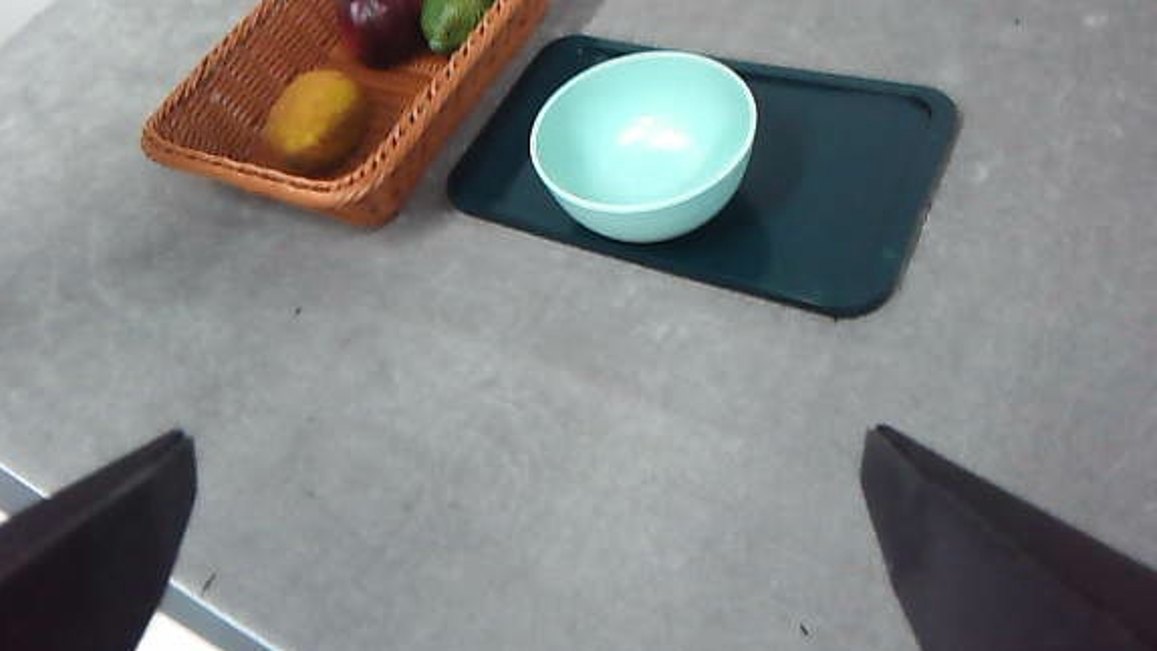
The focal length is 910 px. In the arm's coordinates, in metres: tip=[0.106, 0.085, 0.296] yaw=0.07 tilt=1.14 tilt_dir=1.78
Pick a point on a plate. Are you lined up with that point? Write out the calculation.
Plate: at (833, 182)
Where the gripper would land if lowered straight down: below the picture
Offset right in the picture ≈ 0.091 m
Offset up in the picture ≈ 0.301 m
Picture right, in the arm's axes = (cos(yaw), sin(yaw)) = (cos(0.07), sin(0.07)) = (0.998, 0.070)
Picture up, in the arm's axes = (-sin(yaw), cos(yaw)) = (-0.070, 0.998)
Move = offset right × picture right + offset up × picture up = 0.091 × (0.998, 0.070) + 0.301 × (-0.070, 0.998) = (0.070, 0.307) m
New position = tip + move = (0.106, 0.085) + (0.070, 0.307) = (0.176, 0.392) m
Distance to move = √(0.070² + 0.307²) = 0.315 m
Lined up (within 0.02 m)? 0.315 ≥ 0.02, so no
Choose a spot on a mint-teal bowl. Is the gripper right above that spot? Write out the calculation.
Mint-teal bowl: at (641, 142)
Where the gripper would land if lowered straight down: below the picture
Offset right in the picture ≈ -0.007 m
Offset up in the picture ≈ 0.345 m
Picture right, in the arm's axes = (cos(yaw), sin(yaw)) = (cos(0.07), sin(0.07)) = (0.998, 0.070)
Picture up, in the arm's axes = (-sin(yaw), cos(yaw)) = (-0.070, 0.998)
Move = offset right × picture right + offset up × picture up = -0.007 × (0.998, 0.070) + 0.345 × (-0.070, 0.998) = (-0.031, 0.344) m
New position = tip + move = (0.106, 0.085) + (-0.031, 0.344) = (0.075, 0.429) m
Distance to move = √((-0.031)² + 0.344²) = 0.345 m
Lined up (within 0.02 m)? 0.345 ≥ 0.02, so no
